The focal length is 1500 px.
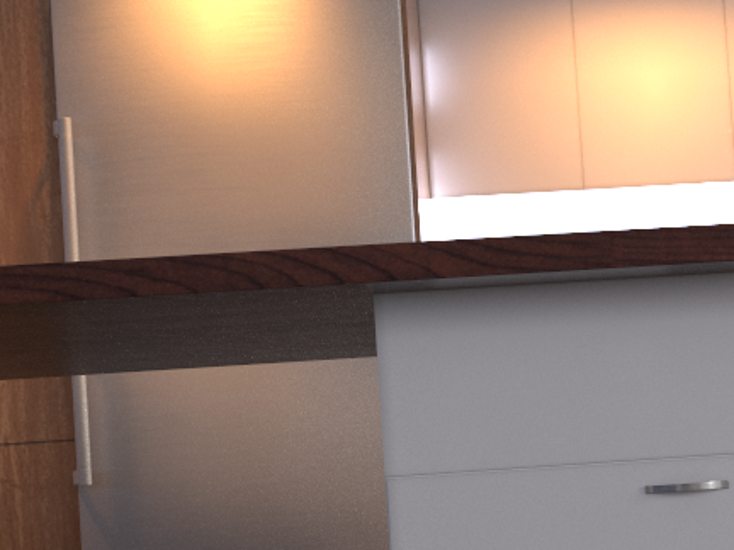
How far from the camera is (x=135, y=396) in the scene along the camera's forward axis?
13.9 ft

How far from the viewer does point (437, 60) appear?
4.87 metres

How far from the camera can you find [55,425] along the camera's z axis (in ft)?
14.1

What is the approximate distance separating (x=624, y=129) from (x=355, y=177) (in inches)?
40.1

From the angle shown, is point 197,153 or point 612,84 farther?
point 612,84

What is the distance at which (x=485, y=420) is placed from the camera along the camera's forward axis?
2.07 m

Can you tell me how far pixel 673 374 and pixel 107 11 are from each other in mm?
2709

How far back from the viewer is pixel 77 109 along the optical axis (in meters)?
4.36

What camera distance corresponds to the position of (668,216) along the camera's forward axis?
4.96 meters

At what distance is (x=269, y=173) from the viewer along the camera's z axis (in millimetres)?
4250

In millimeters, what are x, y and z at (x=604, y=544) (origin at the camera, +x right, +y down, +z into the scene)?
(321, 368, 2026)

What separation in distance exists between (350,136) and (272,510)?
3.42 ft

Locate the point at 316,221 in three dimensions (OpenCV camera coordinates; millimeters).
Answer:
(-132, -143, 4226)

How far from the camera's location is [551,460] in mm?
2049

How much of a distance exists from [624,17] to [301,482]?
1.84 m

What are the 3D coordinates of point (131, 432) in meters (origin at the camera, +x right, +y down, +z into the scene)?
(-0.63, 0.43, 4.21)

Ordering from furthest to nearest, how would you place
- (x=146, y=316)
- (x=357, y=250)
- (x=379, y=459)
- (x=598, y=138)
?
1. (x=598, y=138)
2. (x=379, y=459)
3. (x=146, y=316)
4. (x=357, y=250)

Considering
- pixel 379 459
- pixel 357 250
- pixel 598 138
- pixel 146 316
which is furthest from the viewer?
pixel 598 138

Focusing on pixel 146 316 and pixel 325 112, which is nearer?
pixel 146 316

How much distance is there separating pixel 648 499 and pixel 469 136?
2899 millimetres

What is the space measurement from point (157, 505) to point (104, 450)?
0.21 meters

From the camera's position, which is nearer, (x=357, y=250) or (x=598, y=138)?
(x=357, y=250)

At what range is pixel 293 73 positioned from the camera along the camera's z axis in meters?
4.28
